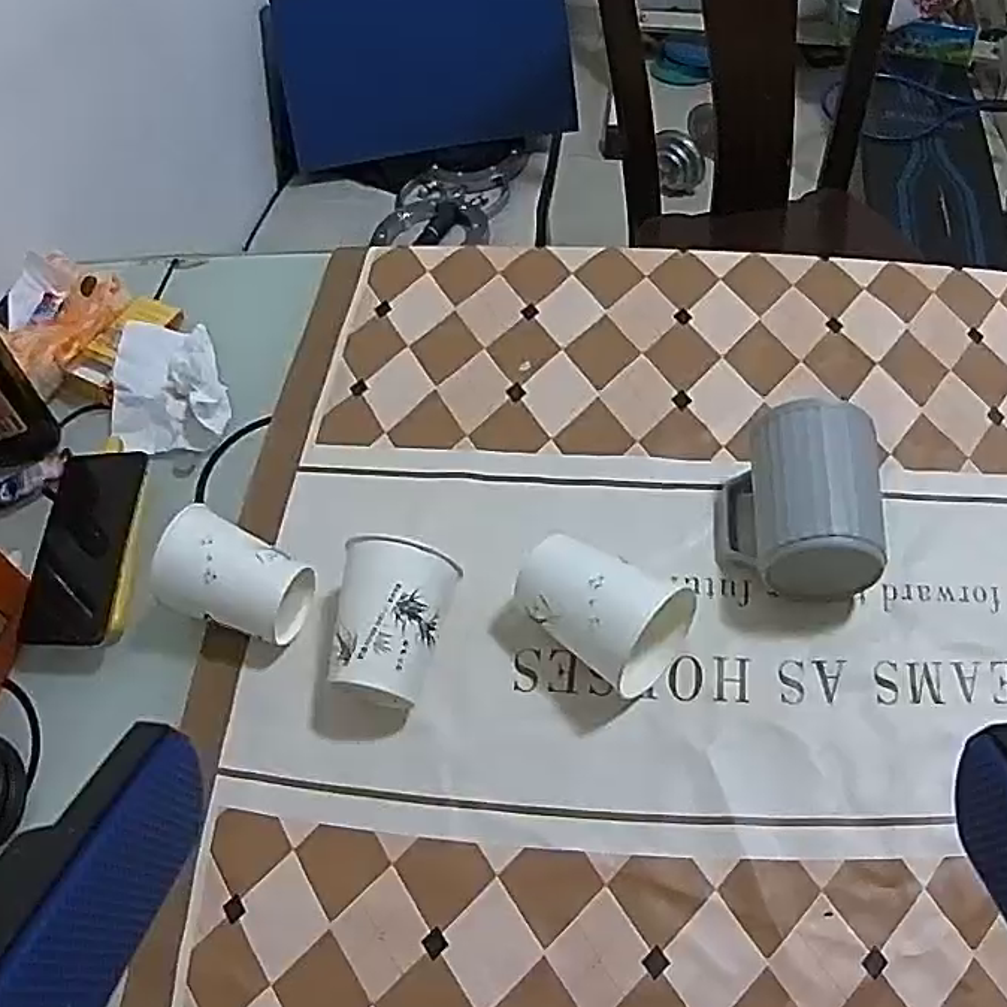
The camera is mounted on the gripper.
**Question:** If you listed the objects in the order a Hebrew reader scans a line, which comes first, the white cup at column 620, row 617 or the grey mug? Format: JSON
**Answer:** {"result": "the grey mug"}

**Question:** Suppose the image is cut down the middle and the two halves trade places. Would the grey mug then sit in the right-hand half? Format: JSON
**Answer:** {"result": "no"}

